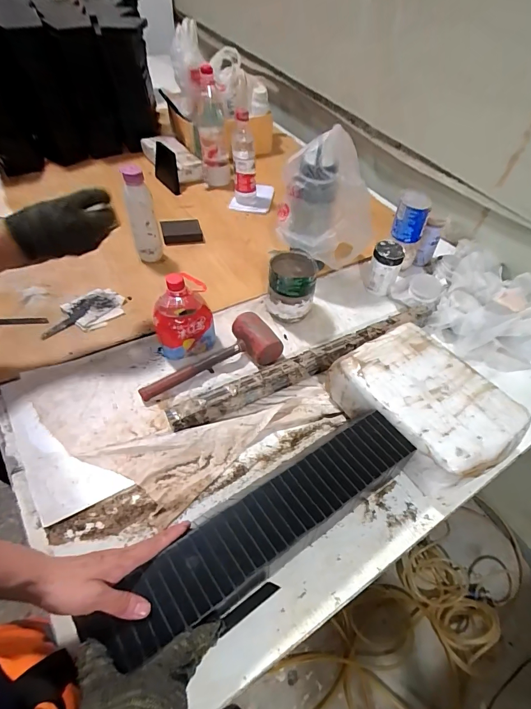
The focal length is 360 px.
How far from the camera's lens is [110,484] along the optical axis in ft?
1.844

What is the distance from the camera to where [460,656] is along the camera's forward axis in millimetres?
941

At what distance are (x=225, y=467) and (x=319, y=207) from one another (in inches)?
22.60

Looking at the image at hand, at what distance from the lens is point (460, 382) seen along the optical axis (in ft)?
1.889

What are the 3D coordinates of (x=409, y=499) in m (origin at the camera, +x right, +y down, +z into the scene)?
(0.241, 0.241, 0.558)

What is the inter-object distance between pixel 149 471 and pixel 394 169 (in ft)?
3.730

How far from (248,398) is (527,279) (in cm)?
71.4

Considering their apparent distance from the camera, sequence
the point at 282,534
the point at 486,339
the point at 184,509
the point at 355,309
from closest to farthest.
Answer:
the point at 282,534
the point at 184,509
the point at 486,339
the point at 355,309

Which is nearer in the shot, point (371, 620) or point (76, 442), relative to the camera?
point (76, 442)

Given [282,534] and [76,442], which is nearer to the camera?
[282,534]

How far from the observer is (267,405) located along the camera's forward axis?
2.183ft

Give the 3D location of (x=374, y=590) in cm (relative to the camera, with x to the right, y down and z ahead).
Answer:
(36.9, 79.4, 110.4)

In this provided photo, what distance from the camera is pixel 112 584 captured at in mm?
374

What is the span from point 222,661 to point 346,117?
1460mm

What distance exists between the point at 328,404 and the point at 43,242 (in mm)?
540

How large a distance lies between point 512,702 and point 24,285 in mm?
1740

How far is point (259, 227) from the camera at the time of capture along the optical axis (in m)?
1.051

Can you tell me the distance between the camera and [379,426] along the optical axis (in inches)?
21.28

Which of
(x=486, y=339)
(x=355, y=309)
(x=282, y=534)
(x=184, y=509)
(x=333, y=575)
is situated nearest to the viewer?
(x=282, y=534)

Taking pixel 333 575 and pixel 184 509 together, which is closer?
pixel 333 575

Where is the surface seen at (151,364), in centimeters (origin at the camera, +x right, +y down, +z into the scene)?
(-21.6, 2.5, 72.7)

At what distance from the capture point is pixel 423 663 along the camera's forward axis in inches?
38.41

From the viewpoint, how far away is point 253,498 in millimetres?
462
